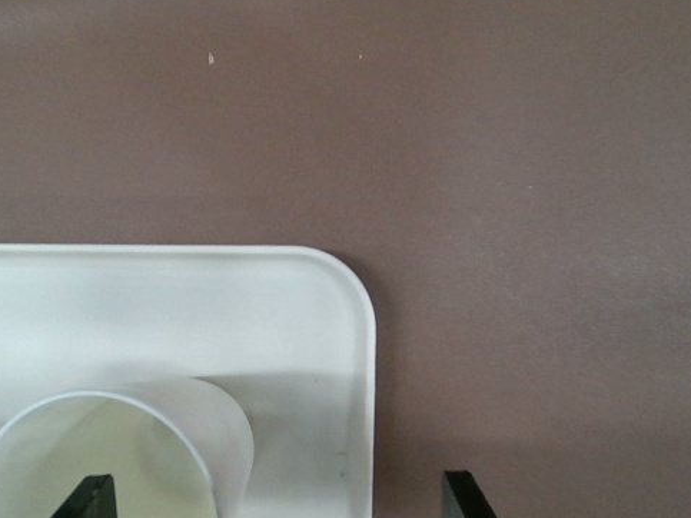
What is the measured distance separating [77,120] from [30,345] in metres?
0.103

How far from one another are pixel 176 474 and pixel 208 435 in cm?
7.8

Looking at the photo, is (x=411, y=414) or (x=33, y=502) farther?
(x=411, y=414)

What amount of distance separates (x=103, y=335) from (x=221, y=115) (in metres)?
0.109

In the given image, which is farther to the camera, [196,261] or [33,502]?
[196,261]

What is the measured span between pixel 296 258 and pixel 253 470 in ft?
0.299

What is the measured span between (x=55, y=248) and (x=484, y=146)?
0.188 meters

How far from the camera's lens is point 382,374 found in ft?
0.755

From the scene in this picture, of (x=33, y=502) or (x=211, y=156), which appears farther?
(x=211, y=156)

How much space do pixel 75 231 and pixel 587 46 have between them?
23.1 cm

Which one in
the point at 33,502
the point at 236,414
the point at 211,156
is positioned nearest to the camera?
the point at 33,502

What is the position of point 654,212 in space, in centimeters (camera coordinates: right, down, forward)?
(12.3, -1.8, 22.6)

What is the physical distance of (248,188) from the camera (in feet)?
0.779

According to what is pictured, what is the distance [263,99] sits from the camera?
0.784 feet

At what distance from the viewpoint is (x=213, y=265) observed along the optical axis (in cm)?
23.3

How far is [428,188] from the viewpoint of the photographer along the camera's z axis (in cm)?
23.3

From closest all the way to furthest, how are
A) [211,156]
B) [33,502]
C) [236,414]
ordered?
[33,502], [236,414], [211,156]

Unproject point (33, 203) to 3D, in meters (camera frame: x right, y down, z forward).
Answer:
(-0.142, -0.025, 0.244)

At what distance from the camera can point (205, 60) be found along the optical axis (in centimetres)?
24.2

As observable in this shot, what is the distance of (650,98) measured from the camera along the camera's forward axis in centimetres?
22.9

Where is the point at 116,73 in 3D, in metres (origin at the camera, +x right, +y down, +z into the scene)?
(-0.102, -0.083, 0.244)

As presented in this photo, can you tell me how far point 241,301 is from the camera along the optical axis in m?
0.231

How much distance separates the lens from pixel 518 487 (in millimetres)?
224
